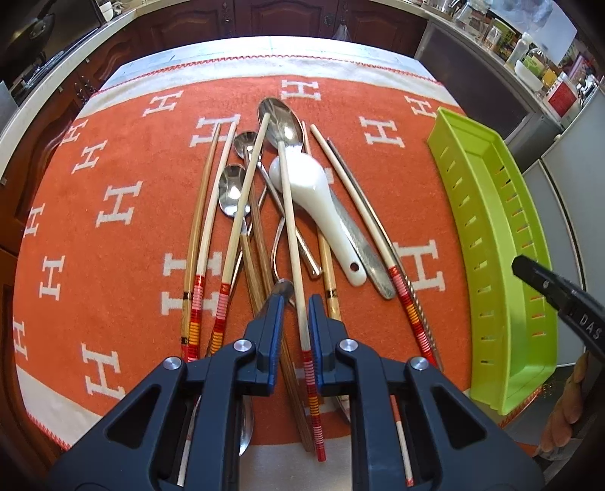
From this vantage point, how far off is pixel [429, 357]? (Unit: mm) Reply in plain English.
The z-distance from the camera to pixel [429, 357] is 136 mm.

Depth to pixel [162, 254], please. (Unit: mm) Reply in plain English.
Pixel [162, 254] has a depth from the camera of 156 mm.

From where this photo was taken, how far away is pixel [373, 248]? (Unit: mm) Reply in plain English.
Judging by eye, pixel [373, 248] is 172 mm from the camera.

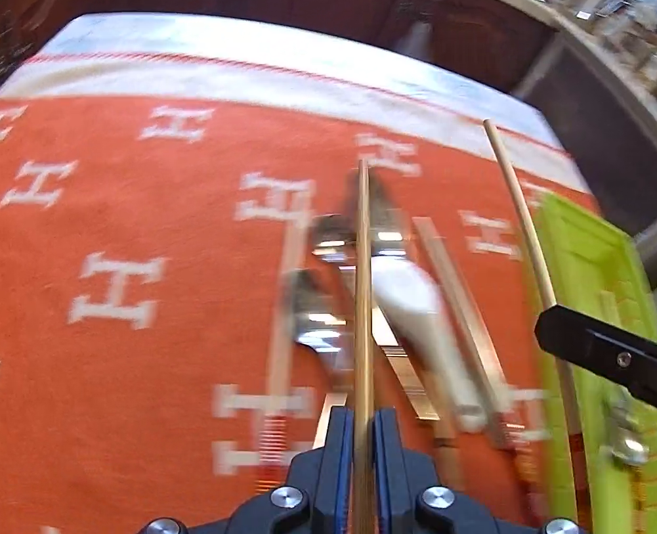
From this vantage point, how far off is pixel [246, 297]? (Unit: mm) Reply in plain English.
The z-distance from the camera to pixel [246, 297] is 223 mm.

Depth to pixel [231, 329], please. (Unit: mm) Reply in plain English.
Pixel [231, 329] has a depth from the camera of 211 mm.

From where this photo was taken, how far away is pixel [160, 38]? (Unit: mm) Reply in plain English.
Judging by eye, pixel [160, 38] is 367 mm from the camera.

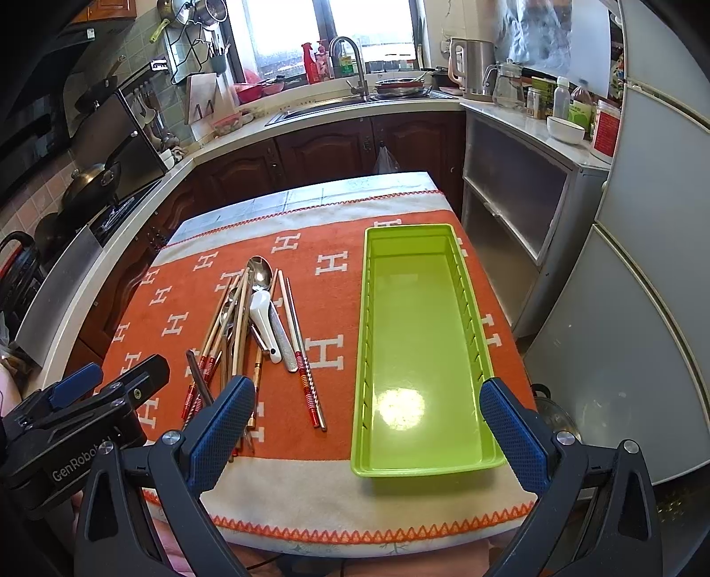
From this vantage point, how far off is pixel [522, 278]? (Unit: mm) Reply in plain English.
The z-distance from the camera to pixel [522, 278] is 784 mm.

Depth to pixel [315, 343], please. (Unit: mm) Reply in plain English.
Pixel [315, 343] has a depth from the camera of 313 mm.

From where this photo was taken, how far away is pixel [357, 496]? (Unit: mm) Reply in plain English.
Judging by eye, pixel [357, 496] is 198 mm from the camera.

